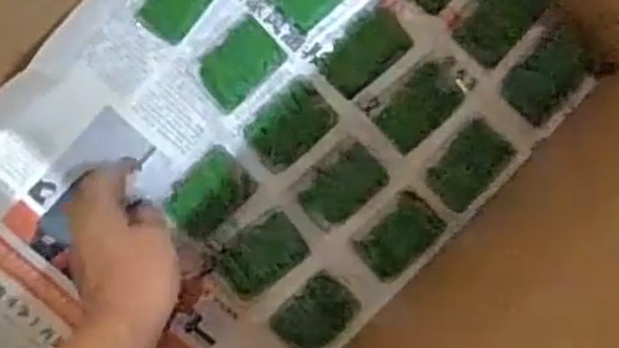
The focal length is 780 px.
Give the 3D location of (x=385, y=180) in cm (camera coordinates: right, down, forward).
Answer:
(5.7, 0.5, 57.3)

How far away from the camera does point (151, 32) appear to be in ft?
1.905

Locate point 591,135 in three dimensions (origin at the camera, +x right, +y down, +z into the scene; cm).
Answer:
(21.7, -3.0, 58.6)

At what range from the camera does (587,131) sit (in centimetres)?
58.9

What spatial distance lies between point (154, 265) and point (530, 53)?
0.305 m

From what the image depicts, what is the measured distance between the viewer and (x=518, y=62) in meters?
0.562

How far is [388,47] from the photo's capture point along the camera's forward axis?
1.868ft

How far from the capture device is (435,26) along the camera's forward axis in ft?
1.858

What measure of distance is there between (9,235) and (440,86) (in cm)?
33.4

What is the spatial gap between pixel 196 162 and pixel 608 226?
31.6 cm

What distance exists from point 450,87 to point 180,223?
22.5cm

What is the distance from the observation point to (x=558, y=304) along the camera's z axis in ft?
1.999

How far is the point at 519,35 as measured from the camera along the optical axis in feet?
1.834

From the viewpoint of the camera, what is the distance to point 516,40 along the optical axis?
56.0 centimetres

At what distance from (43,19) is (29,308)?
0.212 metres

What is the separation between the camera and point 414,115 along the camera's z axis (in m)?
0.571

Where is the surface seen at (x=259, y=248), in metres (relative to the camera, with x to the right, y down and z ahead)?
(-0.037, 0.056, 0.587)

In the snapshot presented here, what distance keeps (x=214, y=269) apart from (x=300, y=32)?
0.188m
